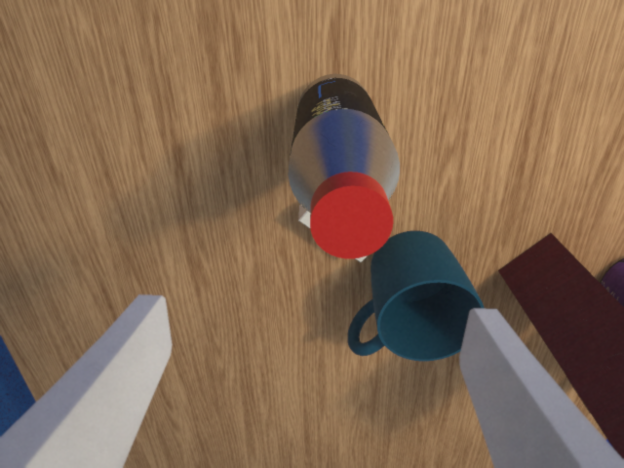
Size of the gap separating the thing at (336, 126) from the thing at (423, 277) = 80 millimeters
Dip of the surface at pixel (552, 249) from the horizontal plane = 90°
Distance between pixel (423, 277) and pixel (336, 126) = 138 millimeters
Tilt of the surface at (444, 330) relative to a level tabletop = 88°
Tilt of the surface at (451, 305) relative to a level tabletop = 87°
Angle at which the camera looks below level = 60°
